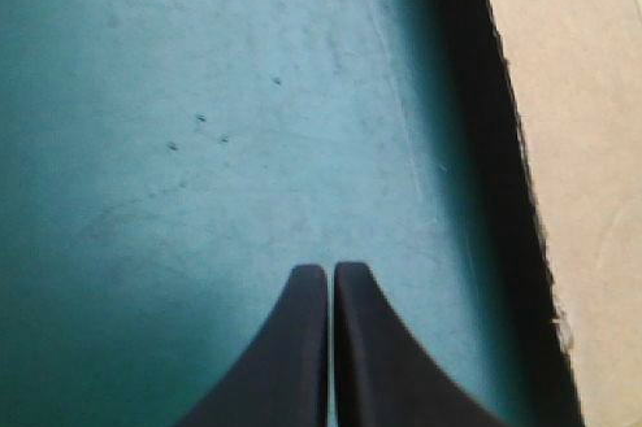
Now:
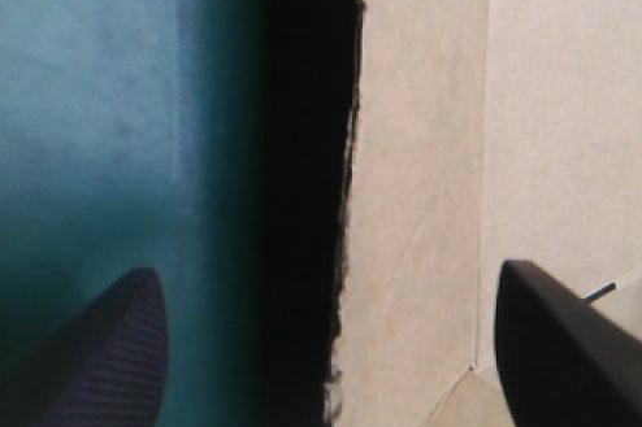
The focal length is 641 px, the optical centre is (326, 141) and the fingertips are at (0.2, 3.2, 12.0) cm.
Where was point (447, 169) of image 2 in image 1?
[637, 171]
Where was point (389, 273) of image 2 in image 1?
[593, 245]
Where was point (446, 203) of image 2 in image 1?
out of view
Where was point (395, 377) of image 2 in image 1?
[629, 334]
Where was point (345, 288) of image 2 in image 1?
[548, 248]
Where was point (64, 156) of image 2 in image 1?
[353, 191]
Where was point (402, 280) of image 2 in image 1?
[610, 254]
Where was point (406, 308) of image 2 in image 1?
[623, 279]
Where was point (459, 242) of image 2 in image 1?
out of view
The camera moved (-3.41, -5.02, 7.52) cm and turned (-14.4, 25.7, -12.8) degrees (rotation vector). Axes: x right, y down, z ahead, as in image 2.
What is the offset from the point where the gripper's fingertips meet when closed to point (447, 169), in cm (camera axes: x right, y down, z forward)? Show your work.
Same point in image 1: (637, 171)
Lens distortion: small
With the camera's turn undone = (637, 171) rotated by (14.4, -25.7, 12.8) degrees = (335, 44)
Shift in y = 44 − 169 = -125 px
Pixels from centre = 44 − 141 = -97 px
Depth = (focal length × move down − pixels from centre × move ahead) ÷ shift = (641 × (-5.02) − (-97) × 7.52) ÷ (-125) = (-3217.82 − (-729.44)) ÷ (-125) = -2488.38 ÷ (-125) = 19.9 cm
Right of the camera = (x − centre x) × depth ÷ focal length = (447 − 326) × 19.9 ÷ 641 = 3.8 cm
Down from the camera = (y − centre y) × depth ÷ focal length = (169 − 141) × 19.9 ÷ 641 = 0.9 cm
From the fingertips = (right, down, depth) − fingertips = (3.8, 0.9, 19.9) − (0.2, 3.2, 12.0) = (3.6, -2.3, 7.9) cm
Between the fingers? no
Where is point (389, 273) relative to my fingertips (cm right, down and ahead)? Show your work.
Same point in image 1: (593, 245)
Lens distortion: small
With the camera's turn undone = (593, 245) rotated by (14.4, -25.7, 12.8) degrees = (281, 101)
Shift in y = 101 − 273 = -172 px
Pixels from centre = 101 − 141 = -40 px
Depth = (focal length × move down − pixels from centre × move ahead) ÷ shift = (641 × (-5.02) − (-40) × 7.52) ÷ (-172) = (-3217.82 − (-300.8)) ÷ (-172) = -2917.02 ÷ (-172) = 17.0 cm
Right of the camera = (x − centre x) × depth ÷ focal length = (389 − 326) × 17.0 ÷ 641 = 1.7 cm
Down from the camera = (y − centre y) × depth ÷ focal length = (273 − 141) × 17.0 ÷ 641 = 3.5 cm
From the fingertips = (right, down, depth) − fingertips = (1.7, 3.5, 17.0) − (0.2, 3.2, 12.0) = (1.5, 0.3, 5.0) cm
Between the fingers? no
